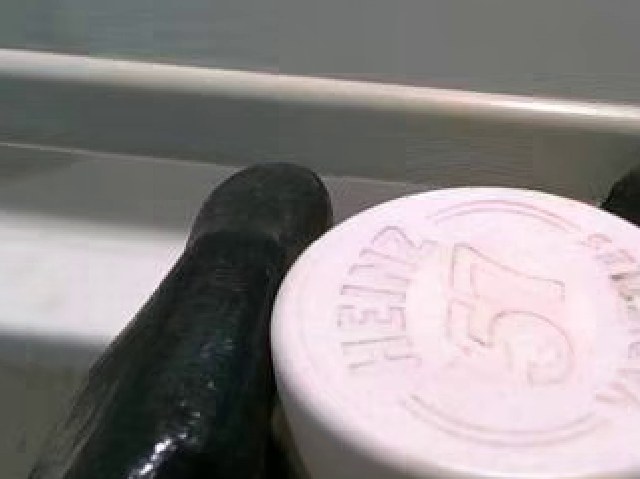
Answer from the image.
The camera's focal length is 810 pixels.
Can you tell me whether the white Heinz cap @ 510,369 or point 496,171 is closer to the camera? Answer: the white Heinz cap @ 510,369
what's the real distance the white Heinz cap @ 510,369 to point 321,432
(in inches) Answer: 0.6 in
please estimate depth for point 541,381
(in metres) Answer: 0.062 m
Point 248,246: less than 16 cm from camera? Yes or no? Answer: yes
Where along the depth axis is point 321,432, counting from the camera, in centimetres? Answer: 6.1 cm
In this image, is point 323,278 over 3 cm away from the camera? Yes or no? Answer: yes
